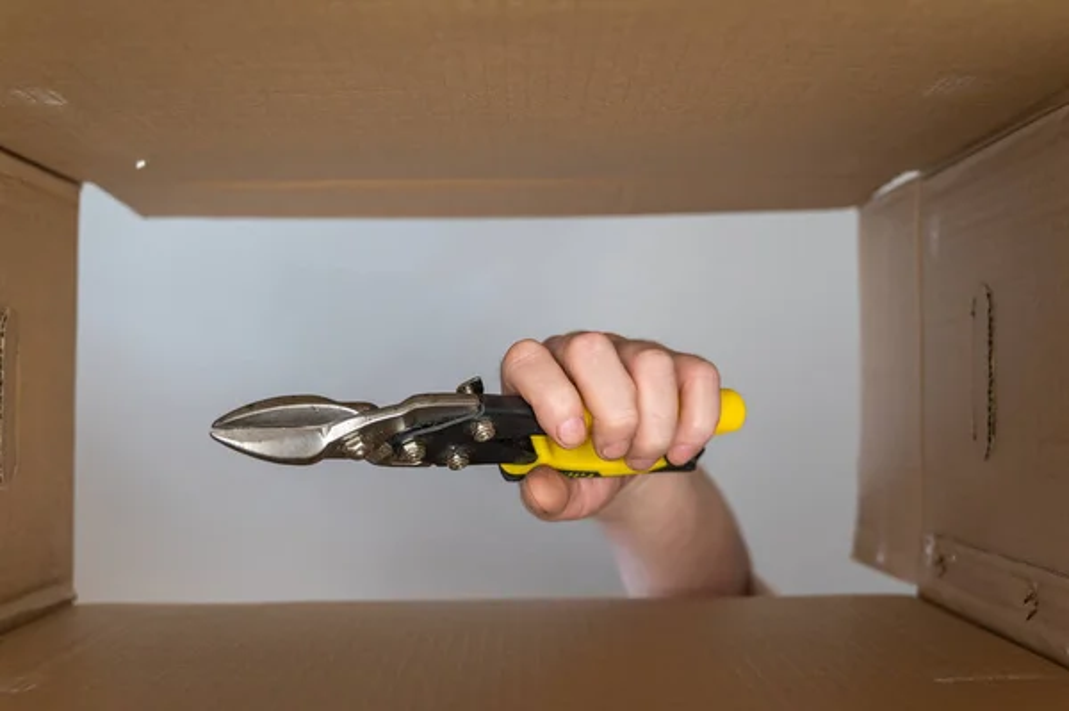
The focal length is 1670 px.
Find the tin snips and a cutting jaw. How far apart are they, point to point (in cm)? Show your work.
Tin snips: at (426, 432), depth ~ 76.5 cm
Cutting jaw: at (339, 428), depth ~ 75.3 cm
Offset in the image plane ~ 3.9 cm
Depth offset = 76.5 - 75.3 = 1.2 cm
Total distance = sqrt(offset in the image plane**2 + depth offset**2) = sqrt(3.9**2 + 1.2**2) = 4.1 cm
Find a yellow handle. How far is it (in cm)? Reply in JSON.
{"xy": [619, 467], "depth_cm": 81.4}
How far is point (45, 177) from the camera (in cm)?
94.2
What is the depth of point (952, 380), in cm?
95.1
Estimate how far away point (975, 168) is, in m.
0.918
